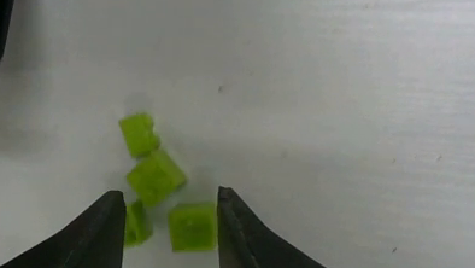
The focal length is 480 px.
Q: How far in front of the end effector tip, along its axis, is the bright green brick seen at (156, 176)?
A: roughly 2.1 centimeters
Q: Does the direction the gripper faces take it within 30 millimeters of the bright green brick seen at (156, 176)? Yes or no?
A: yes
